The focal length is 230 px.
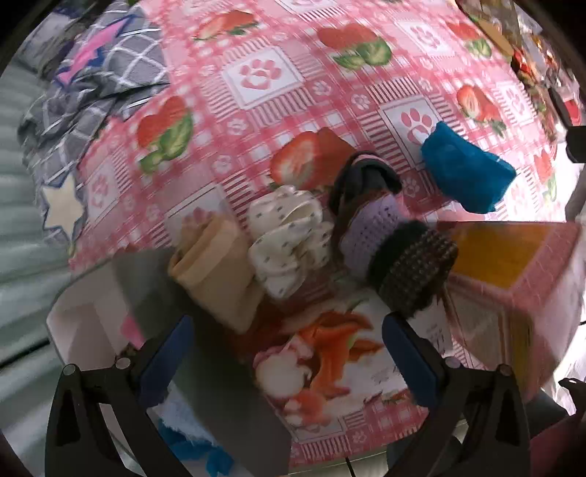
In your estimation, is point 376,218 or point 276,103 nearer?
point 376,218

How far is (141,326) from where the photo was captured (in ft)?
0.378

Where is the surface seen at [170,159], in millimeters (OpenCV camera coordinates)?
(-120, -92, 195)

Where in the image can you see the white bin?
(84, 330)

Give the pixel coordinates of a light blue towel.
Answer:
(179, 414)

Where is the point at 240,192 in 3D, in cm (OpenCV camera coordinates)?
(-4.2, -5.0, 19.1)

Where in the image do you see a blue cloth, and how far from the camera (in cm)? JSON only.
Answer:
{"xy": [465, 172], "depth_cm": 12.5}

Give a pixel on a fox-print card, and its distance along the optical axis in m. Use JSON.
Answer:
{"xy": [329, 359], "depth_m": 0.129}

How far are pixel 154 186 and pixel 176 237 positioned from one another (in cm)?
6.2

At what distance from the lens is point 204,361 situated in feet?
0.529

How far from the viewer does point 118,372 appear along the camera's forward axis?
0.183ft

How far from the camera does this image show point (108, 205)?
210mm

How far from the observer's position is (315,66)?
0.558ft

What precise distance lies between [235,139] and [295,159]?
0.060 meters

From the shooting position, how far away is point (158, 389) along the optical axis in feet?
0.213

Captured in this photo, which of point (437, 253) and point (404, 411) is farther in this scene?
point (404, 411)

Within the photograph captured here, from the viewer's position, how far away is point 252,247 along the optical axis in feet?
0.438

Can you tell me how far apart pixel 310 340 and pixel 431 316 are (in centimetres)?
8.1

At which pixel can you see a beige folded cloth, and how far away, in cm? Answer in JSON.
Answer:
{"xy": [216, 271], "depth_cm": 13.3}

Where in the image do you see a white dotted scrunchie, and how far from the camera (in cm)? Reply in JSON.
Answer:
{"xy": [289, 242], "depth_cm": 13.0}

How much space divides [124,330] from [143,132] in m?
0.216

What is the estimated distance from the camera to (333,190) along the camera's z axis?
17.9 centimetres

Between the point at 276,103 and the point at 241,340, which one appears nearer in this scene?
the point at 276,103
